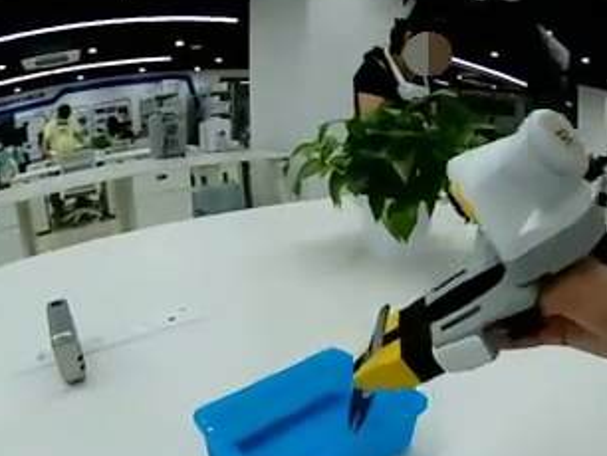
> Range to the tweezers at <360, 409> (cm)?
Close to 27.7cm.
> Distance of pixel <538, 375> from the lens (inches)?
17.0in.
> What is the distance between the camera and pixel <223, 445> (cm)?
Somewhere near 27.3cm.
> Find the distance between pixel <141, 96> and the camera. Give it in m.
Close to 5.130m.
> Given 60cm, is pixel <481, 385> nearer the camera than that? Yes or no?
Yes
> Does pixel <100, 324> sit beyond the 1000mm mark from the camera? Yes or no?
No
